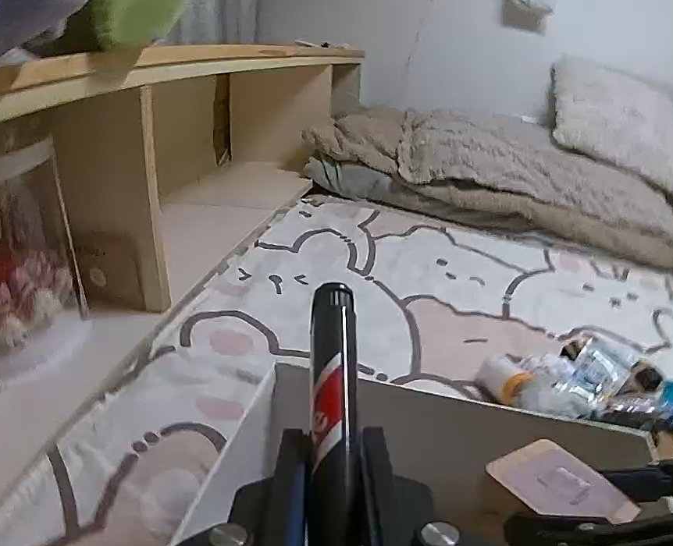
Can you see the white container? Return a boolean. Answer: true
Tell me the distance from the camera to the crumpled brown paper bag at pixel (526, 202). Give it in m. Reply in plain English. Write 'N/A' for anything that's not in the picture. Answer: N/A
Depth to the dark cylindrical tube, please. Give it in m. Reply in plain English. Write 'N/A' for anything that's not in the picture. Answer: Somewhere near 0.107 m.
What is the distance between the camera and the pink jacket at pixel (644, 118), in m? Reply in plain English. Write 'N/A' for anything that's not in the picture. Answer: N/A
